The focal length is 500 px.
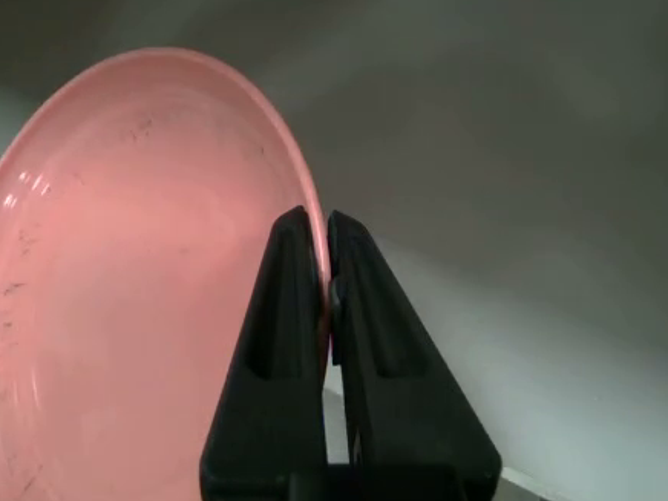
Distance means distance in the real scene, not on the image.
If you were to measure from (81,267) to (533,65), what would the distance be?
287mm

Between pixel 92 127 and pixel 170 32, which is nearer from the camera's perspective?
pixel 92 127

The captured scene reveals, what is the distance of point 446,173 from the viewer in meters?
0.277

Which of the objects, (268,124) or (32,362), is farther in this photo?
(32,362)

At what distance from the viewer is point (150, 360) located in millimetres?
147

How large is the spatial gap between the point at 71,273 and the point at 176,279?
0.144ft

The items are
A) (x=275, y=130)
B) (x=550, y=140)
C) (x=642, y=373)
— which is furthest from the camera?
(x=550, y=140)

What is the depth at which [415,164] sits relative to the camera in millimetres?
279

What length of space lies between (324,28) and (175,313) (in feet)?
0.846

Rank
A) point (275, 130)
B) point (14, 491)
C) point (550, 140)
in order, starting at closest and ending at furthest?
point (275, 130) < point (14, 491) < point (550, 140)

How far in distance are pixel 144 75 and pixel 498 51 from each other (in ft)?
0.835

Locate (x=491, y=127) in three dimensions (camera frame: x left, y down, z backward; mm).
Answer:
(-88, -70, -294)

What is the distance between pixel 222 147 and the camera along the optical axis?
0.138m

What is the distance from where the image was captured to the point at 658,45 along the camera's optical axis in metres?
0.328

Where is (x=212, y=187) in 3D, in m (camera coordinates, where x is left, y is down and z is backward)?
(0.036, -0.018, -0.141)

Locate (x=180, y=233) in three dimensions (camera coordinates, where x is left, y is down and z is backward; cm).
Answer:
(4.7, -0.5, -14.7)

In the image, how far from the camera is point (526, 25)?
1.106 feet

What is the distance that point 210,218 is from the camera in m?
0.142

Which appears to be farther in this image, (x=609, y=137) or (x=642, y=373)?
(x=609, y=137)

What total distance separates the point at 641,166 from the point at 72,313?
286 millimetres

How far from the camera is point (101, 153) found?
0.155 meters

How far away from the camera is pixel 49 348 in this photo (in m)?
0.161

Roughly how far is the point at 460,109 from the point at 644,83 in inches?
4.38
